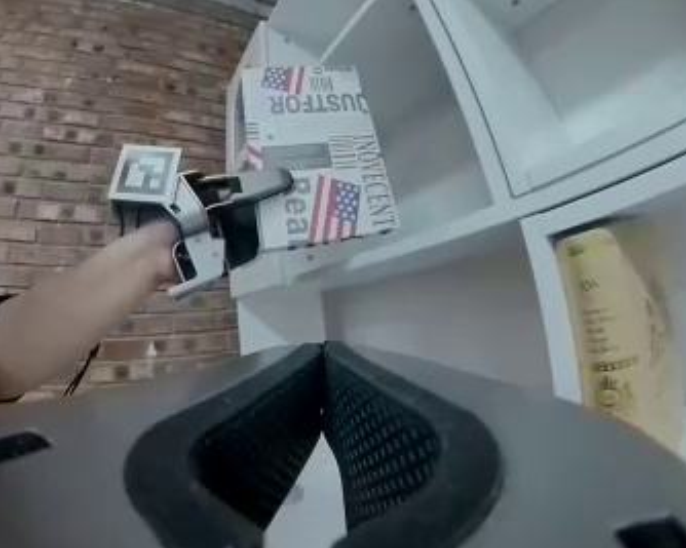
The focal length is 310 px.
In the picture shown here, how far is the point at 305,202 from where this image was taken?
346mm

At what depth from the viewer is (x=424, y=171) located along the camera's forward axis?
56.7 cm

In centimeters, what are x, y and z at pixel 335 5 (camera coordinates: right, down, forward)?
(-0.9, -62.1, 54.9)

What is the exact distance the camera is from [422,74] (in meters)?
0.459

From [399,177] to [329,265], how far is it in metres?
0.304

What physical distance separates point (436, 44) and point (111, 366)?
0.927 m

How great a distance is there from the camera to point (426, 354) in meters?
0.673

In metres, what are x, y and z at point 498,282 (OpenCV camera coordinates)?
(0.264, 0.022, 0.515)

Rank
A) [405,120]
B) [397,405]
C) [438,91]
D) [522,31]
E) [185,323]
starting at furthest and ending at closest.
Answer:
[185,323] > [405,120] > [438,91] > [522,31] > [397,405]

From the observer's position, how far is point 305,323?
853mm

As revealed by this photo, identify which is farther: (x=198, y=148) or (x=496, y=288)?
(x=198, y=148)

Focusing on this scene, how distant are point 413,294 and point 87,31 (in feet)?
4.340

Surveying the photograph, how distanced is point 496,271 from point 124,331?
33.50 inches

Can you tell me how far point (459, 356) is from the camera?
1.977ft

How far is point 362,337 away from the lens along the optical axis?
33.63 inches

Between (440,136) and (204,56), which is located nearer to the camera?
(440,136)

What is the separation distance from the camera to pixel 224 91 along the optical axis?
94.4 centimetres

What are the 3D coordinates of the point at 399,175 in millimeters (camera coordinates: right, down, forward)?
(120, -201, 618)

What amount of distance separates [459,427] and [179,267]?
0.286 metres

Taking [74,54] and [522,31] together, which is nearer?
[522,31]

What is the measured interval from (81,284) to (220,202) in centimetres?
16.4

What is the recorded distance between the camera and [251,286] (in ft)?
2.075

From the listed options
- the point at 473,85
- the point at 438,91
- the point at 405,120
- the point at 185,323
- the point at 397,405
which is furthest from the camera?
the point at 185,323
